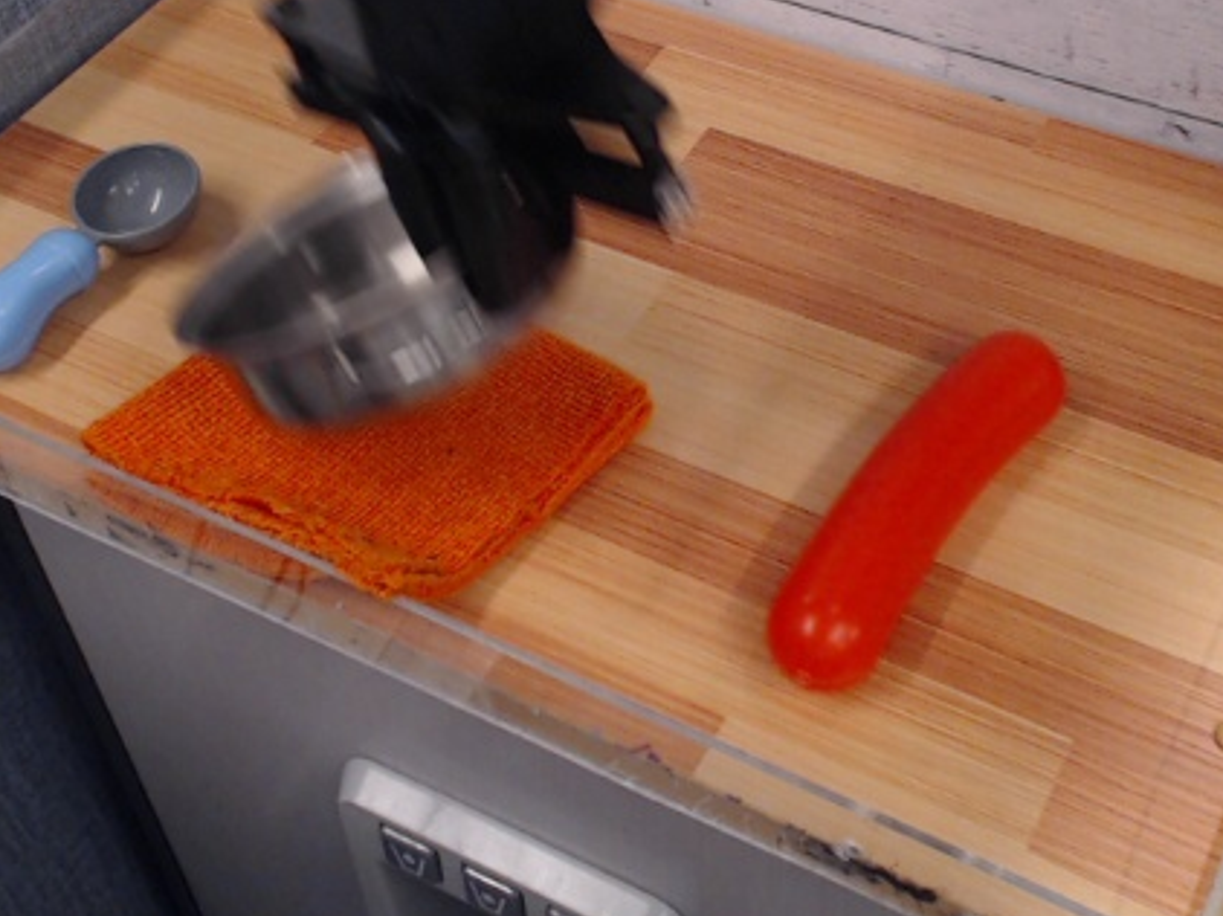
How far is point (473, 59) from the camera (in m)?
0.342
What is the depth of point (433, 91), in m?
0.349
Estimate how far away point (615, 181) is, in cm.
34.9
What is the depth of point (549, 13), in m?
0.359
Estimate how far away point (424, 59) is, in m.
0.346
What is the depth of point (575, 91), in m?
0.341
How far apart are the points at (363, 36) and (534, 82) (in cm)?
3.7
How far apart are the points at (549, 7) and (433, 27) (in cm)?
3.1
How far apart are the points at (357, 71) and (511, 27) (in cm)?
5.1
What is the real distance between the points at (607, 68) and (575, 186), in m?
0.027
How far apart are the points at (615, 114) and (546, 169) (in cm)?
3.0
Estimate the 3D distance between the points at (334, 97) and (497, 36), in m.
0.056
